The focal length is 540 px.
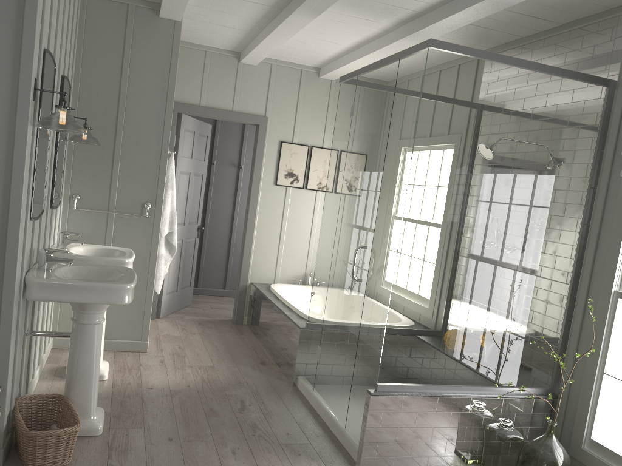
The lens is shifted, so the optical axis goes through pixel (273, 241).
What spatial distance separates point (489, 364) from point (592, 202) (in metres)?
1.13

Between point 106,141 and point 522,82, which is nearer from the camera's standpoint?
point 522,82

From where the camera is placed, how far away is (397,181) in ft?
9.74

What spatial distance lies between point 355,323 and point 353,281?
0.88 ft

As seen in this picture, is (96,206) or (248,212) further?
(248,212)

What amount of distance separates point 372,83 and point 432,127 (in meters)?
0.72

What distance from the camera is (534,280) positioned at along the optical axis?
3.16 meters

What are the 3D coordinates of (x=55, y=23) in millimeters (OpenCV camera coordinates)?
(-1197, -1200, 2952)

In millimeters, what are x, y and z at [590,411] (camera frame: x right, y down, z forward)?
(1788, 963, 3033)

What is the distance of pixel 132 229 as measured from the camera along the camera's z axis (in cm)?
432

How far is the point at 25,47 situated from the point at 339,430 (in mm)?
2707

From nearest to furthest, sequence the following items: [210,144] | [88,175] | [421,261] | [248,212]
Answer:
[421,261] → [88,175] → [248,212] → [210,144]

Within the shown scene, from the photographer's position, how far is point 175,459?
2.86 m

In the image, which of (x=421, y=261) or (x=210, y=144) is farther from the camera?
(x=210, y=144)

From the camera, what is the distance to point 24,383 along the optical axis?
3128mm

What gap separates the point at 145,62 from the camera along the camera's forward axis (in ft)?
13.7

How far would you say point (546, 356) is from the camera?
3.25m

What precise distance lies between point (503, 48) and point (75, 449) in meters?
3.96

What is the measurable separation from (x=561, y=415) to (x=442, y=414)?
0.78 metres

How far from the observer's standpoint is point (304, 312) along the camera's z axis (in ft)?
14.6

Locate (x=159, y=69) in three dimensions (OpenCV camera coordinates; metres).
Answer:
(-0.89, -1.35, 4.22)

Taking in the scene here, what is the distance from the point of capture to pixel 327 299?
3.79 m

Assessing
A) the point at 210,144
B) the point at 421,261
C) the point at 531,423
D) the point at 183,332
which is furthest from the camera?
the point at 210,144
